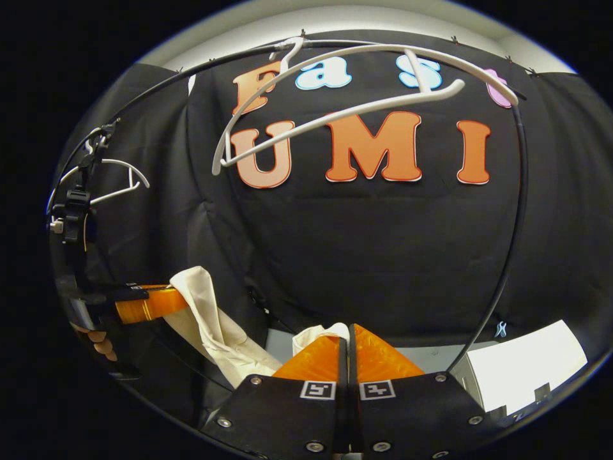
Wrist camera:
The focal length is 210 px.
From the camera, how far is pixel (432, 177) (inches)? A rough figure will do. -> Roughly 25 inches.
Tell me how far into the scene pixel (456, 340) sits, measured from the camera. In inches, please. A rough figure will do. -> Depth: 33 inches.
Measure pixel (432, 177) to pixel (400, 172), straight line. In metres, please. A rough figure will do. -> They're about 0.13 metres apart.
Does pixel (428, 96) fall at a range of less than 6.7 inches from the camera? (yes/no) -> Yes.
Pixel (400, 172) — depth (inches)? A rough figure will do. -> Depth: 26 inches.
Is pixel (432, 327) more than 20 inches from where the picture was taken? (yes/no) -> Yes.
